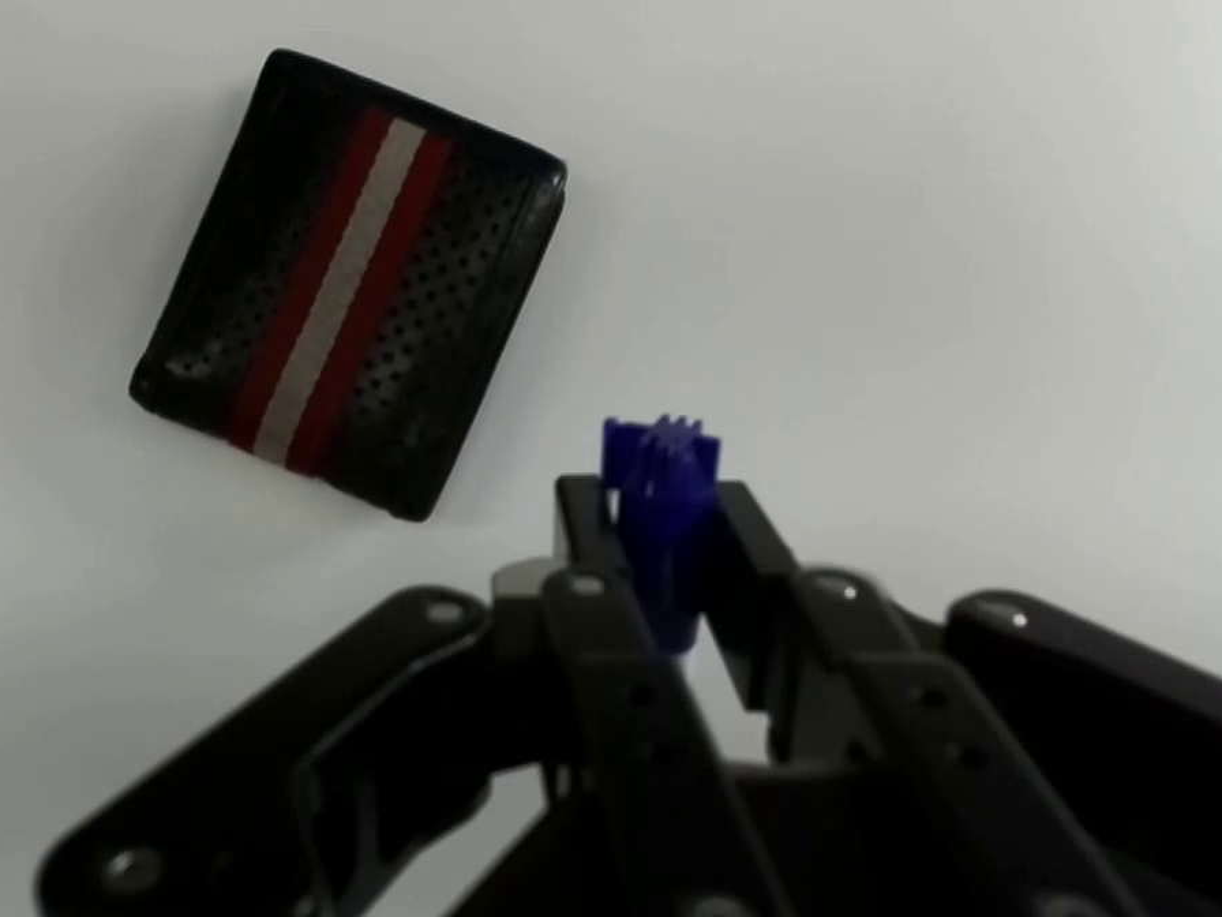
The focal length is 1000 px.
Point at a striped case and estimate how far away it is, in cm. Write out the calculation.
Location: (367, 250)
Edge pixels: (275, 462), (427, 104)
Size in the image = sqrt((427 - 275)**2 + (462 - 104)**2) = 389 px
Physical size ~ 10.3 cm
Depth = focal length * physical size / size in the image = 1000 * 10.3 / 389 = 26.5 cm
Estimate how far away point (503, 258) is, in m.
0.267
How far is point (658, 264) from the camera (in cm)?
29.3
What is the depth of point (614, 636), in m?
0.115
